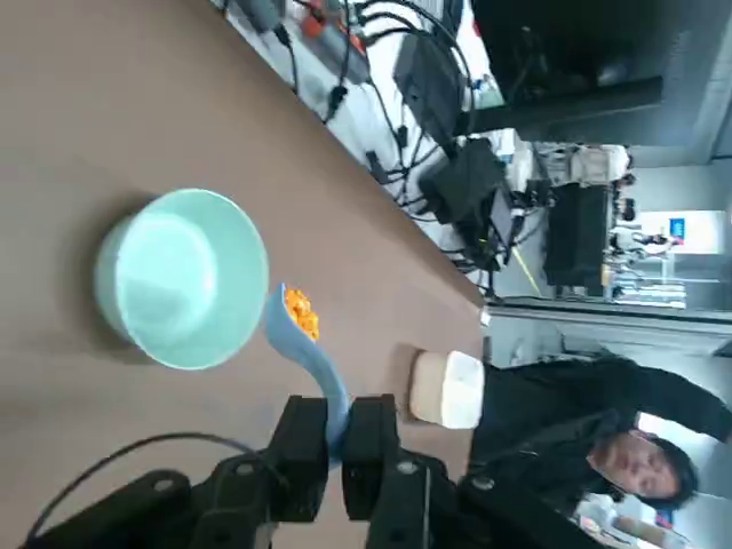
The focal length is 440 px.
Operator: How do the round bowl @ (183, 279) and point (42, 472) compare, which is closer to the camera?
Robot: The nearer one is point (42, 472).
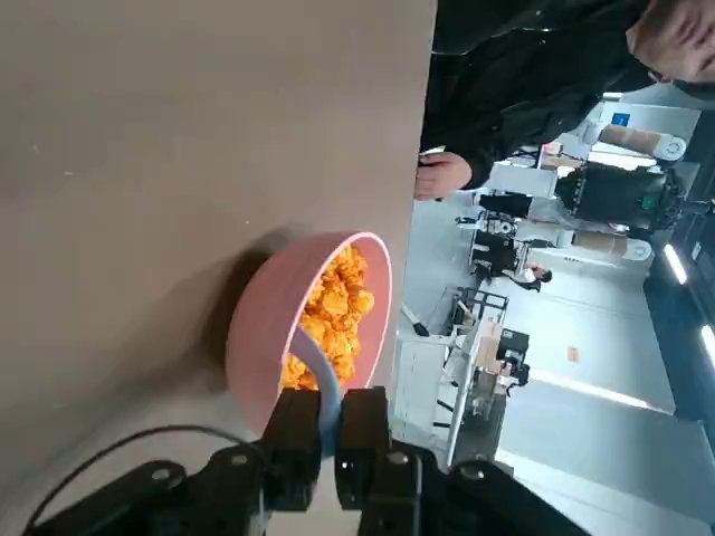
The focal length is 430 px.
Operator: How do point (207, 27) and point (78, 208) compare, which is closer to the camera?
Robot: The nearer one is point (78, 208).
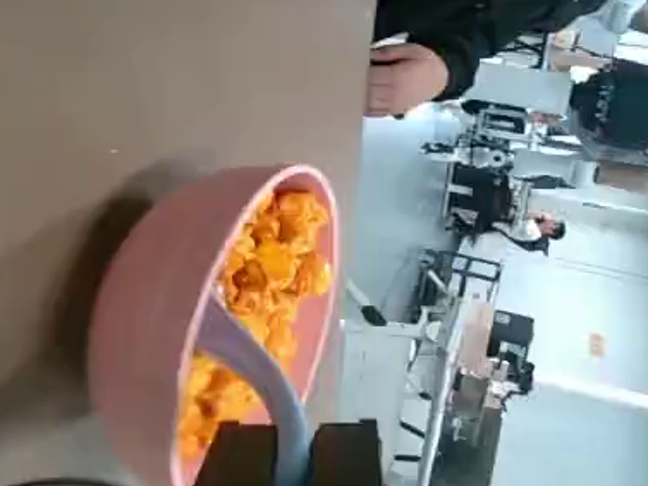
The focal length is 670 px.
Operator: How do point (179, 342) and point (586, 356) compare, which is closer to the camera?
Robot: The nearer one is point (179, 342).
